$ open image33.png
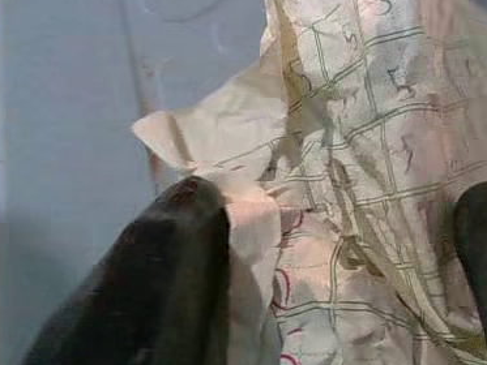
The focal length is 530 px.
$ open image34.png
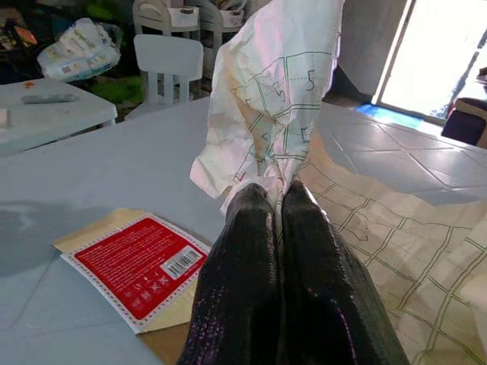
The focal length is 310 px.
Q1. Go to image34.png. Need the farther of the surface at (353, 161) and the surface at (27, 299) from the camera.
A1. the surface at (353, 161)

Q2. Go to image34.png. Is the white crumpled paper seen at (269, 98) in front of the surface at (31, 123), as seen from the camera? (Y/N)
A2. Y

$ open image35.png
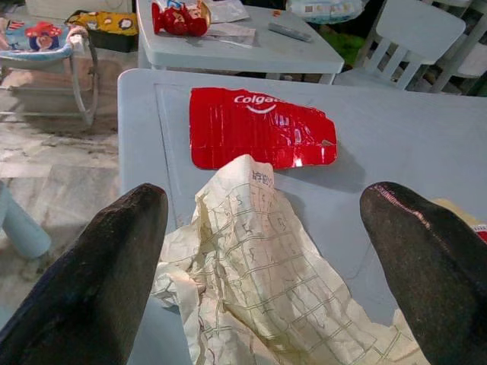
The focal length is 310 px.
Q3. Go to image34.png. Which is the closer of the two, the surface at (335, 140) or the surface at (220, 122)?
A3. the surface at (220, 122)

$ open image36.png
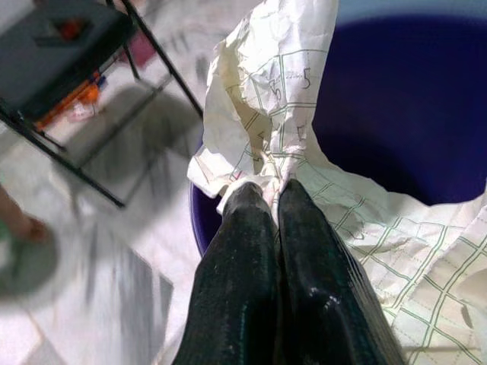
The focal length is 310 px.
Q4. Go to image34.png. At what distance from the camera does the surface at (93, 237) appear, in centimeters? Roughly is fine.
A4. around 26 cm

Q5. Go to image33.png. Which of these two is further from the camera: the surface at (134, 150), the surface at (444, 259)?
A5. the surface at (134, 150)

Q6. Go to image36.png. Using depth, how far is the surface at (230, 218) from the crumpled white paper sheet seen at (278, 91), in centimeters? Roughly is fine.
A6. around 5 cm

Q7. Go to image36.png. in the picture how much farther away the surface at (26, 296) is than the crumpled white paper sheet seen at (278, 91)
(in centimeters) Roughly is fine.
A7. around 83 cm

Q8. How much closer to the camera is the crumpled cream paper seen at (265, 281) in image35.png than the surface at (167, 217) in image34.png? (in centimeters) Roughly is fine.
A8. 15 cm

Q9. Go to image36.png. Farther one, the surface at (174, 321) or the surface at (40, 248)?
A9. the surface at (40, 248)

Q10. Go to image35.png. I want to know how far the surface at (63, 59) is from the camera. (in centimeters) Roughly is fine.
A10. around 103 cm

